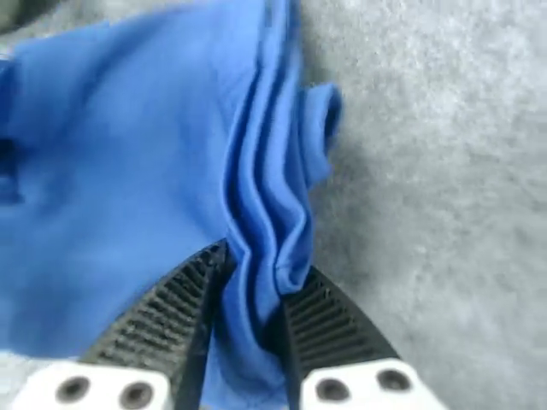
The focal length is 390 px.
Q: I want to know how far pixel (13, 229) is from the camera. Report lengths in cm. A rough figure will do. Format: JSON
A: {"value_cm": 16}
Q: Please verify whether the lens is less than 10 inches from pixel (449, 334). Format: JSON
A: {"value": true}
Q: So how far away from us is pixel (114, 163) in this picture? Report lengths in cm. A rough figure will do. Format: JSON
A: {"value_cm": 15}
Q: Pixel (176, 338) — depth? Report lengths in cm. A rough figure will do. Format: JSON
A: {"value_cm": 9}
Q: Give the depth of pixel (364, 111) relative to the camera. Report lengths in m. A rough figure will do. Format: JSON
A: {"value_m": 0.15}
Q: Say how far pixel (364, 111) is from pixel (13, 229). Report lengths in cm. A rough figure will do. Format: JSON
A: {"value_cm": 15}
